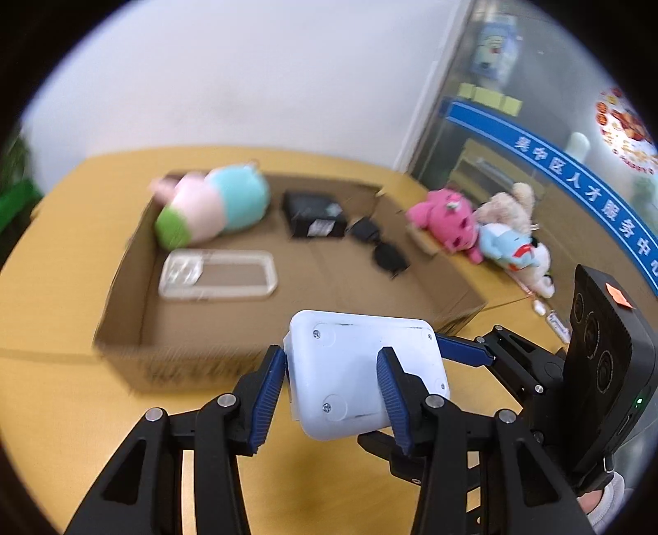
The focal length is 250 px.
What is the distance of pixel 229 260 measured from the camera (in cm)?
33.9

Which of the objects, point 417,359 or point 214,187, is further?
point 214,187

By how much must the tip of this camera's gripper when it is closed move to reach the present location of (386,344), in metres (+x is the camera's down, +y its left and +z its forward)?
(-0.002, -0.031, 0.004)

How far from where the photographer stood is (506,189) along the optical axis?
0.71 meters

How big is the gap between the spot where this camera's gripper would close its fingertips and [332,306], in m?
0.21

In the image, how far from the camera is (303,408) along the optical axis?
0.315 ft

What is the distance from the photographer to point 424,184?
1.08 metres

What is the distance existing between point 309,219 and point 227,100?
0.63m

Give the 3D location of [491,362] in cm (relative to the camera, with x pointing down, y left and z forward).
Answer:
(5.5, -11.3, 14.6)

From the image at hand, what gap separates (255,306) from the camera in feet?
0.99

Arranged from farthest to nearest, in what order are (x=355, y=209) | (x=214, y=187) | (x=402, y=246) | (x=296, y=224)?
(x=355, y=209), (x=402, y=246), (x=296, y=224), (x=214, y=187)

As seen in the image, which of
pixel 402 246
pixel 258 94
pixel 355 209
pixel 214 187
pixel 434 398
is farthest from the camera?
pixel 258 94

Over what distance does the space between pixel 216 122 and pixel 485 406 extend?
1.02m

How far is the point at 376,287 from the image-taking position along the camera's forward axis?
1.290 ft

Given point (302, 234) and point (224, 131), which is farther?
point (224, 131)

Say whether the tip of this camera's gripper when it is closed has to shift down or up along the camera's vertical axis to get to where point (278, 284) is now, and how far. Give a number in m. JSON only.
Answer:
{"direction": "up", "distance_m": 0.034}

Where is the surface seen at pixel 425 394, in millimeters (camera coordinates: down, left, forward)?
(39, -33, 78)

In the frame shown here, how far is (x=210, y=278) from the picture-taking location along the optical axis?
12.08 inches

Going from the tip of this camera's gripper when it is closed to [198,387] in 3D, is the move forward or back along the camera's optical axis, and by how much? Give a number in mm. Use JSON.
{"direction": "forward", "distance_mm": 71}

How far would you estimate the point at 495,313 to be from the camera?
0.46 m

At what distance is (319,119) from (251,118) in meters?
0.25

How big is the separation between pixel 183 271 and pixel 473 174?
102.6 cm

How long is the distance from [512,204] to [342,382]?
717 millimetres

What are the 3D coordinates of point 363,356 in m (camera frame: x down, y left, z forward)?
(0.036, -0.017, 0.123)

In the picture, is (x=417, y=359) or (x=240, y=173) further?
(x=240, y=173)

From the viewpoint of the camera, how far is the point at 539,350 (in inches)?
5.43

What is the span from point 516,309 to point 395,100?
0.88 meters
